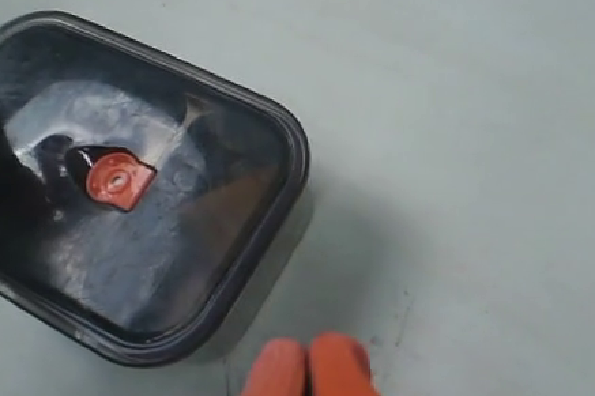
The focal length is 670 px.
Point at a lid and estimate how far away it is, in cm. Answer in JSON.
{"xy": [112, 184], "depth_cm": 35.6}
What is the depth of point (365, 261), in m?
0.381
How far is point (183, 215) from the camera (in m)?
0.341
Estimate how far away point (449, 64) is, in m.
0.420
